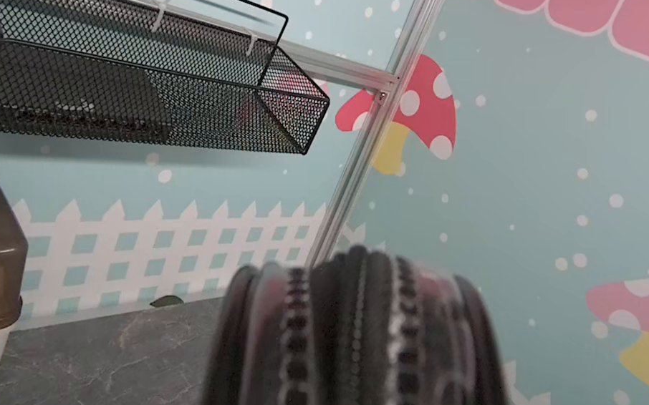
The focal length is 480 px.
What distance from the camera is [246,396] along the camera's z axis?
0.066 m

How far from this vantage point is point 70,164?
63.7 cm

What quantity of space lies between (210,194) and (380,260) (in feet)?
2.502

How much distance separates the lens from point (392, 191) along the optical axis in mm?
952

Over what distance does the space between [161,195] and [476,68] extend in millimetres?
566

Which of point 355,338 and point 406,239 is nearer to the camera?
point 355,338

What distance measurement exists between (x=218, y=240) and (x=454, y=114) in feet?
1.555

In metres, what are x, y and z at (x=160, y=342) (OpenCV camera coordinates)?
(-0.240, 0.187, 0.746)

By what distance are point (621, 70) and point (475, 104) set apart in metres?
0.230

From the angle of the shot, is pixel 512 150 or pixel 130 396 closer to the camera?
pixel 130 396

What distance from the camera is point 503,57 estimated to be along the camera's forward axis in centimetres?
78.6

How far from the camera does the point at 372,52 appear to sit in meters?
0.886

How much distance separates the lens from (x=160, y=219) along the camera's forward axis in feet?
2.543

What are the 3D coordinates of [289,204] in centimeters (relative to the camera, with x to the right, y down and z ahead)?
(-6.7, -0.2, 95.1)

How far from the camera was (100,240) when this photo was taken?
2.383 feet

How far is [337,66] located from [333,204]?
31.0 cm

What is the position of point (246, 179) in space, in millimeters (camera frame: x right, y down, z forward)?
(-135, -41, 846)

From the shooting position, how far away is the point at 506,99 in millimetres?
785

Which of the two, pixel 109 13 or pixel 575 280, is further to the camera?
pixel 575 280

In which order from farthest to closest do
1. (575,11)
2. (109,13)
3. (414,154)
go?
(414,154) → (575,11) → (109,13)

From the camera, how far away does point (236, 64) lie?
0.667 metres

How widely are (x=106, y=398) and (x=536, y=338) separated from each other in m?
0.607

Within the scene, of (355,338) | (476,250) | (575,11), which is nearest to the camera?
(355,338)
